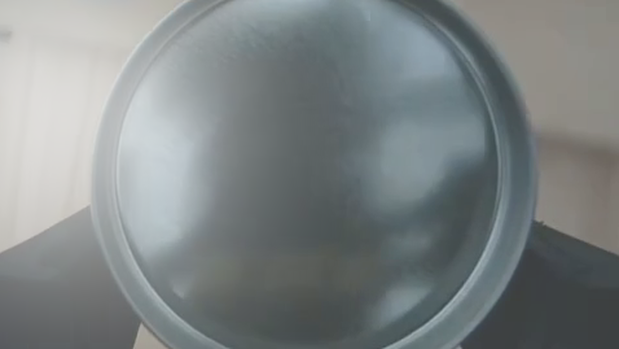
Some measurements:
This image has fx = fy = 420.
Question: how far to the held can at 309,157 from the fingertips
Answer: 4.0 cm

